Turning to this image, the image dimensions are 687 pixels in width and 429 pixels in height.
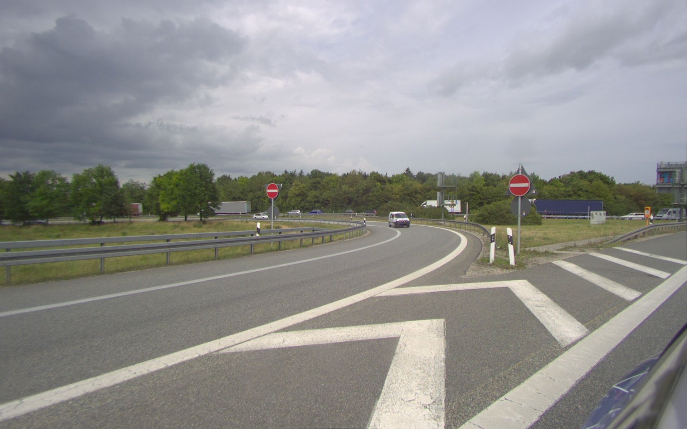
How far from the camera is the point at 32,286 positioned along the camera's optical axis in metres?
7.66

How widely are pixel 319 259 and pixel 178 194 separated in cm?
6981

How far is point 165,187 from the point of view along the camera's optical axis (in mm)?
76408

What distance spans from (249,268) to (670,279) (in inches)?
393

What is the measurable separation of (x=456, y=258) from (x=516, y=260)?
5.75 feet

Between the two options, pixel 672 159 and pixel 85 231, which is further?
pixel 672 159

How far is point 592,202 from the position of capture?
7202 centimetres

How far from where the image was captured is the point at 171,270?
389 inches

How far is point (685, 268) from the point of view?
9145 mm

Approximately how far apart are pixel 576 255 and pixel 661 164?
8348cm

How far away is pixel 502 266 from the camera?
970 cm

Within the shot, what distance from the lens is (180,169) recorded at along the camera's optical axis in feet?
261

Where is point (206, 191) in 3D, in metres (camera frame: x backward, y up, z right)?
(-73.72, 3.77, -27.52)

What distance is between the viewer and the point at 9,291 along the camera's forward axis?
7301 mm

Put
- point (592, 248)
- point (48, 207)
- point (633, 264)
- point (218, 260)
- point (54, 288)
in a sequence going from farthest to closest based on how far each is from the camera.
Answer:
1. point (48, 207)
2. point (592, 248)
3. point (218, 260)
4. point (633, 264)
5. point (54, 288)

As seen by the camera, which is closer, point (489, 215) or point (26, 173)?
point (489, 215)

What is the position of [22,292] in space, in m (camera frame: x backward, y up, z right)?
(-7.13, -1.58, -6.36)

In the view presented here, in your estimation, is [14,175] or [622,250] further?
[14,175]

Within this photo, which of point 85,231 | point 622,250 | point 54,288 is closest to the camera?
point 54,288

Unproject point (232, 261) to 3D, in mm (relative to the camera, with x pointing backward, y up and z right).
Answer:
(-11887, -1641, -3582)

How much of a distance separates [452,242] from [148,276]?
1362cm

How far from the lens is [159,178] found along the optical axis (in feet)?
255

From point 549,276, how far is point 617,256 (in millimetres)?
5560
